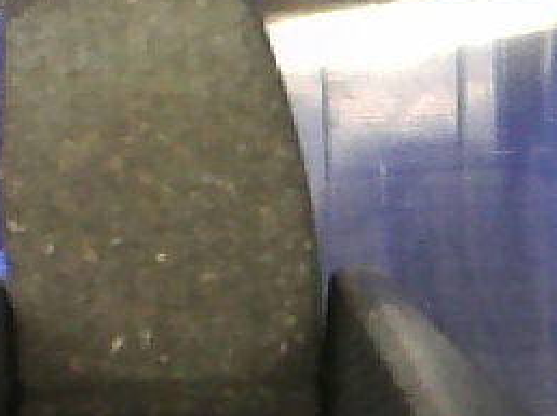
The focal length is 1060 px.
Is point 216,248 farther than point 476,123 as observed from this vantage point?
No

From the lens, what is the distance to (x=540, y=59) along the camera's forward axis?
0.566 meters

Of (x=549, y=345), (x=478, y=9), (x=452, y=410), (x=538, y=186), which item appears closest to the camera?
(x=452, y=410)

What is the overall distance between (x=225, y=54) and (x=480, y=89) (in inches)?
17.80

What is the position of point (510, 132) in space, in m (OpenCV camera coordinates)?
(0.110, -0.037, 0.519)

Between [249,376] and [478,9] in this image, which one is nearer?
[249,376]

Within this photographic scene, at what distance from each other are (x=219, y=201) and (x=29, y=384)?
2.8cm

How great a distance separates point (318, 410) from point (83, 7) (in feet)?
0.166

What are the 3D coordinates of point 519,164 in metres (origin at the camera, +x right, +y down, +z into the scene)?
(0.109, -0.021, 0.501)

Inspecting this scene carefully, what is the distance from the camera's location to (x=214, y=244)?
10.6 centimetres

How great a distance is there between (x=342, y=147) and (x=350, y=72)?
0.202 ft

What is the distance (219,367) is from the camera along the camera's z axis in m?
0.109

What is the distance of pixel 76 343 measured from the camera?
10.9 centimetres

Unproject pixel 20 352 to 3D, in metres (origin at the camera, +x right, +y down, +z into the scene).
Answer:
(-0.026, 0.015, 0.110)

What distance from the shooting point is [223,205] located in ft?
0.348

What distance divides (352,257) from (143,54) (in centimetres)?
34.6

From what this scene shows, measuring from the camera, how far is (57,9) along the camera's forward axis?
10.5 cm

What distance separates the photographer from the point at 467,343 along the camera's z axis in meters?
0.417

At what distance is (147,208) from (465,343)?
326 millimetres

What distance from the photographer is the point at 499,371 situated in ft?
1.340

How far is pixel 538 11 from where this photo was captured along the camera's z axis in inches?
23.66

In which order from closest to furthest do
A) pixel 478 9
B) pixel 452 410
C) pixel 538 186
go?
pixel 452 410, pixel 538 186, pixel 478 9

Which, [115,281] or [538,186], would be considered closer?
[115,281]
